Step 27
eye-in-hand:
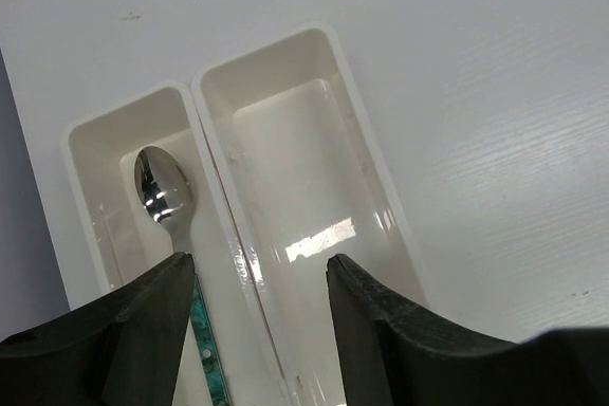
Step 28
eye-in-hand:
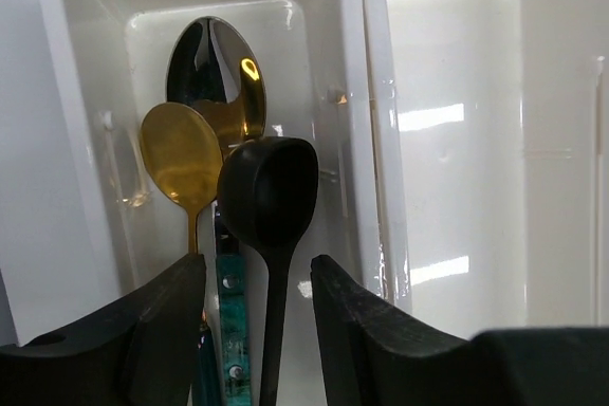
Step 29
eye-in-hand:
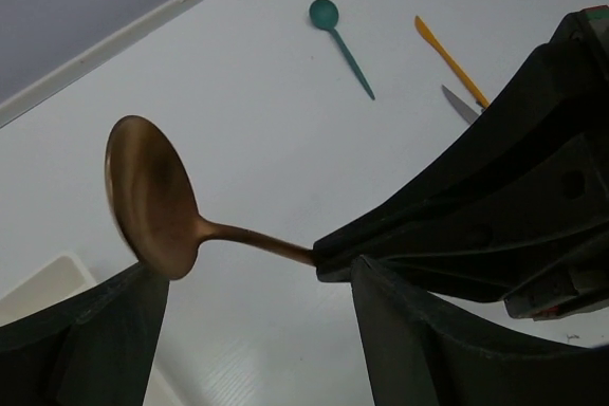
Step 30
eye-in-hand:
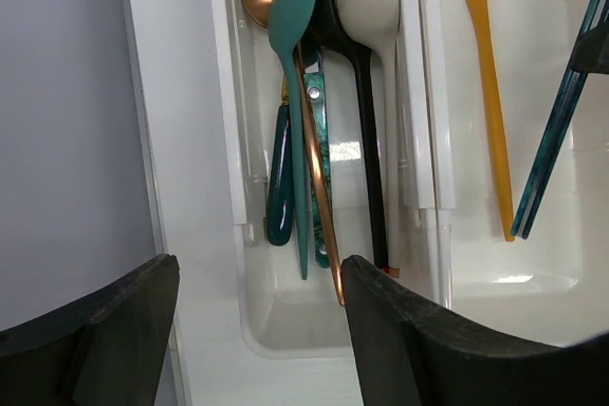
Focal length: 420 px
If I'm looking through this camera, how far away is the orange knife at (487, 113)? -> Roughly 23.5 centimeters
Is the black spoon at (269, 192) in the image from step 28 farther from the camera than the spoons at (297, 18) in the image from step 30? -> No
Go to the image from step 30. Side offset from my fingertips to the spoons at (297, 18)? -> 1.8 centimeters to the right
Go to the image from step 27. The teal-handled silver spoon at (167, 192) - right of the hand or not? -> No
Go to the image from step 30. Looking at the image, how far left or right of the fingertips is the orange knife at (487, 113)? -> 12.9 centimeters to the right
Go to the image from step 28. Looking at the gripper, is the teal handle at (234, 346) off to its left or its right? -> Left
